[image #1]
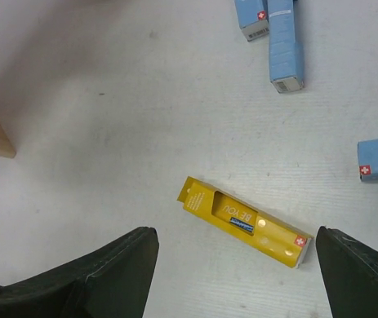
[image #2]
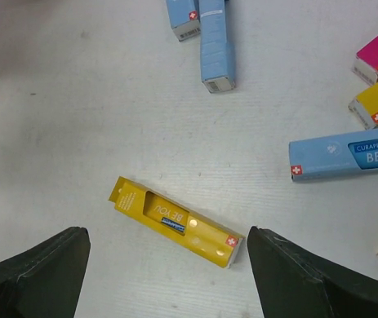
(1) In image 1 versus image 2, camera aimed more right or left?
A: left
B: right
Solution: A
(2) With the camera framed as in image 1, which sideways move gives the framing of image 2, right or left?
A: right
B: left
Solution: A
